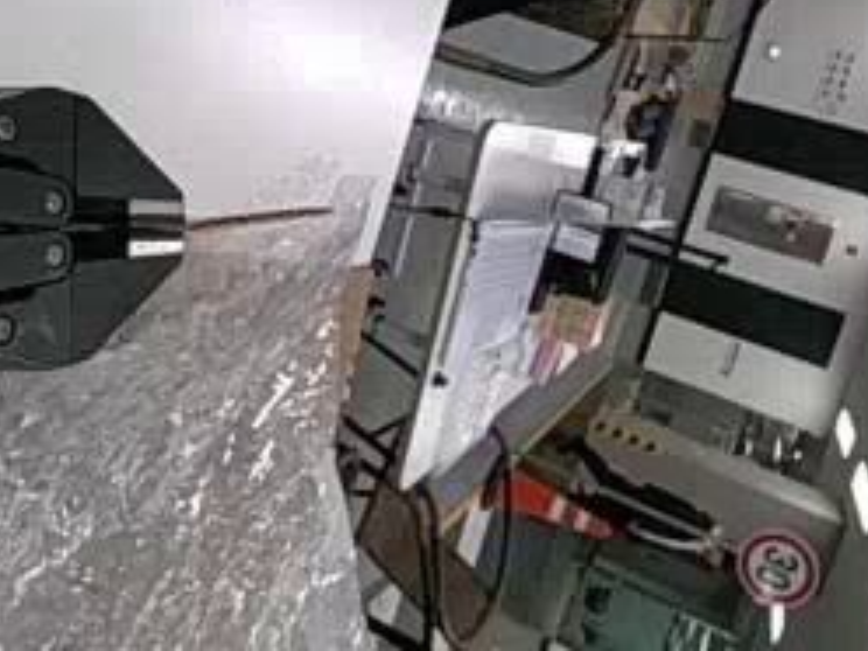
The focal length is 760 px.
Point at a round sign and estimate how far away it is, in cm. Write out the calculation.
Position in the image: (778, 554)
Edges: (740, 570), (817, 570)
Size in the image = 817 - 740 = 77 px
True size ≈ 43.6 cm
Depth = focal length * true size / size in the image = 760 * 43.6 / 77 = 430.3 cm
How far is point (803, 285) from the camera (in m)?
9.043
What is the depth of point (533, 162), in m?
1.286
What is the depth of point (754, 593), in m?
4.558
